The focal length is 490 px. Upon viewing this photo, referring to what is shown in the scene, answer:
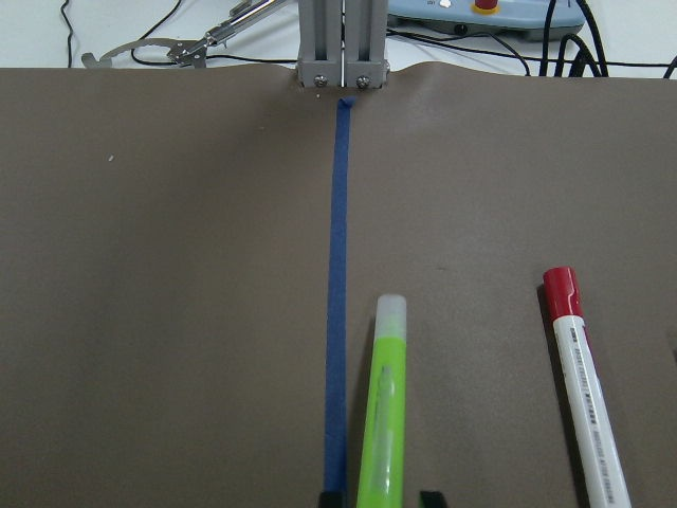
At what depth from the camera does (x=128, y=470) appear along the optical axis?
8.60 inches

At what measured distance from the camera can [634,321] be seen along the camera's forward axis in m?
0.265

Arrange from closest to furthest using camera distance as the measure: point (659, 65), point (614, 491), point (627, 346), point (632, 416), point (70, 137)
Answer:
point (614, 491) < point (632, 416) < point (627, 346) < point (70, 137) < point (659, 65)

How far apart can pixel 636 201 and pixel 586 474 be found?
190 millimetres

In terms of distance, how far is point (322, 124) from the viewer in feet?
1.200

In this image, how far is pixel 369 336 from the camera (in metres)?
0.260

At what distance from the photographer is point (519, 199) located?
0.320 metres

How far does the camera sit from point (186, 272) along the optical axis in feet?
0.934

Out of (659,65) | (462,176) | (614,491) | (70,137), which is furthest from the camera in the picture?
(659,65)

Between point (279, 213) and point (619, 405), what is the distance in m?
0.215

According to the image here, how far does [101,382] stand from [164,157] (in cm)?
16.7

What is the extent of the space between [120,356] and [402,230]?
17.5 centimetres

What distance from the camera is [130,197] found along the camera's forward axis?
0.321 m

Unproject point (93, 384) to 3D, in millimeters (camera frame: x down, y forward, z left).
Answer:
(66, 243, 122)

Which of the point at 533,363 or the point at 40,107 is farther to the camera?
the point at 40,107

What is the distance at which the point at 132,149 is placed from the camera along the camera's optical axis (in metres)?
0.350

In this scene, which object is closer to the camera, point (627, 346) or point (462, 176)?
point (627, 346)

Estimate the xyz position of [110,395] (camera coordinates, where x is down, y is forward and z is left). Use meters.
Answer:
(0.070, 0.240, 0.112)

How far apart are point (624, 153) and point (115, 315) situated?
35.2 centimetres

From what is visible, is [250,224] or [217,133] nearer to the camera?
[250,224]

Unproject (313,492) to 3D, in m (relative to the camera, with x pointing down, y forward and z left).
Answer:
(0.105, 0.213, 0.011)

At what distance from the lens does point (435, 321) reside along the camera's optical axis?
0.870 ft

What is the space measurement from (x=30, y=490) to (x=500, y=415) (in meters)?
0.216
